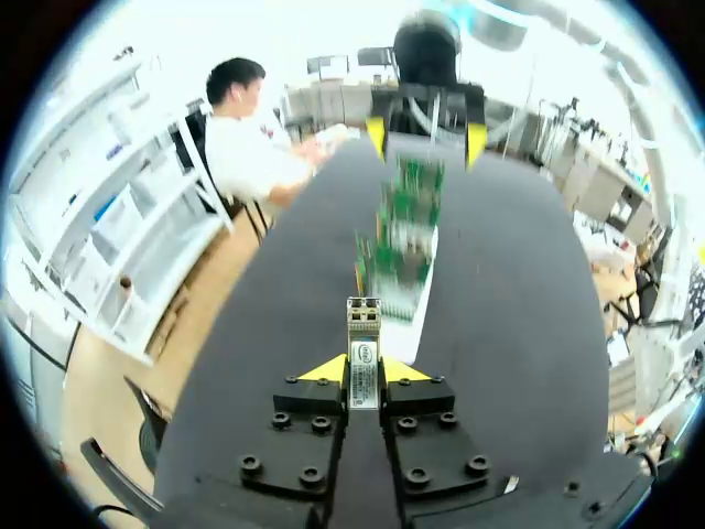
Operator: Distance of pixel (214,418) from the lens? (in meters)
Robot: ~0.215 m
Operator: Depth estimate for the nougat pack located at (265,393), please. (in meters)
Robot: The camera can't see the nougat pack from here.
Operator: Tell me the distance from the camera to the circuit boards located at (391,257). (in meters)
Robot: ~0.187 m
